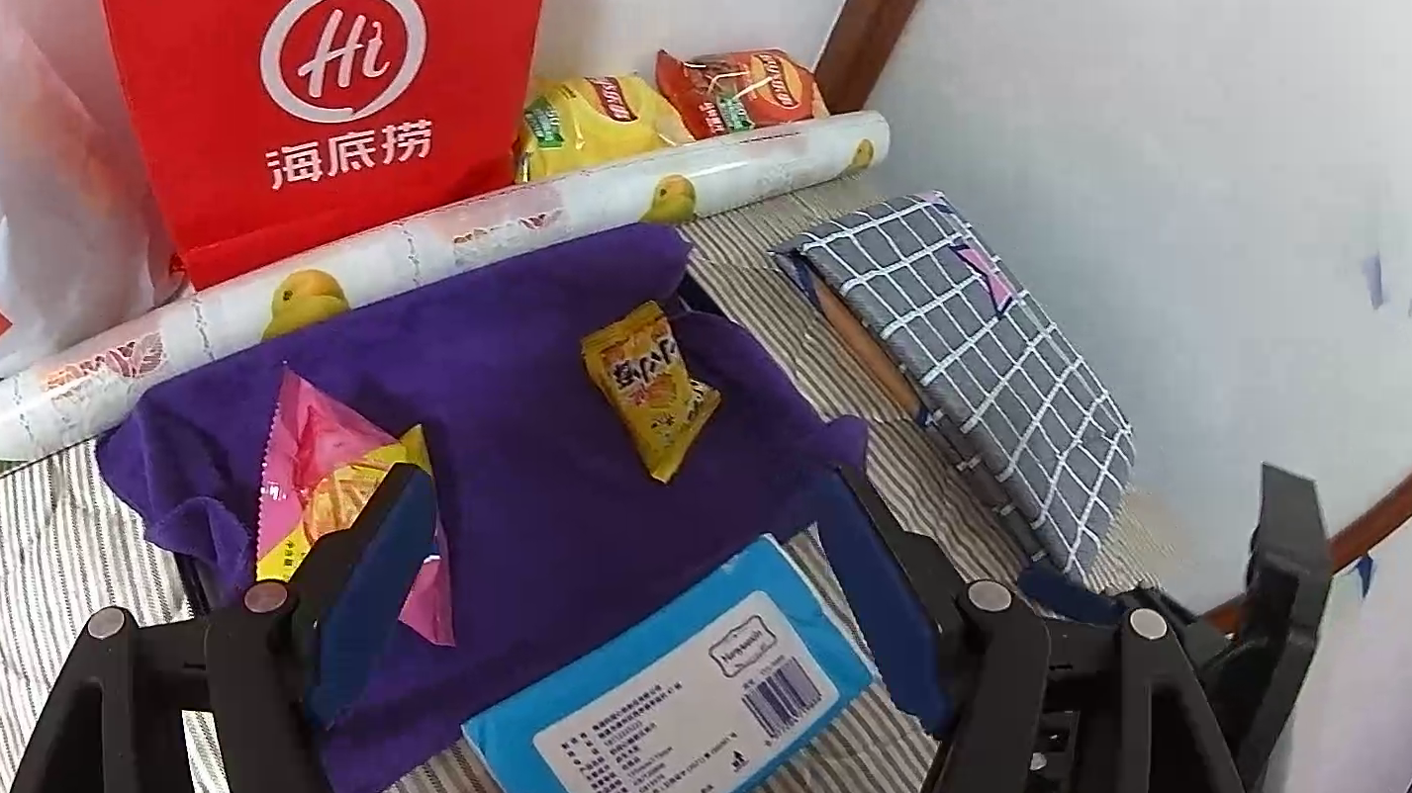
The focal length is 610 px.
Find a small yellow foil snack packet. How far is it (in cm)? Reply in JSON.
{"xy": [650, 393], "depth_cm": 31.2}
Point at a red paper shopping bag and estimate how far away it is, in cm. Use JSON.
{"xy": [331, 43], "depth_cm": 24.5}
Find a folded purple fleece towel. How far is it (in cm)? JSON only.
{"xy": [537, 417], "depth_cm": 32.8}
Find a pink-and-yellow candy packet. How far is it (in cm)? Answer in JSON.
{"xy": [321, 476], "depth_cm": 21.6}
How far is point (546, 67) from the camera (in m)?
0.482
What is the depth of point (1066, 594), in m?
0.202
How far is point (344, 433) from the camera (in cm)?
23.3
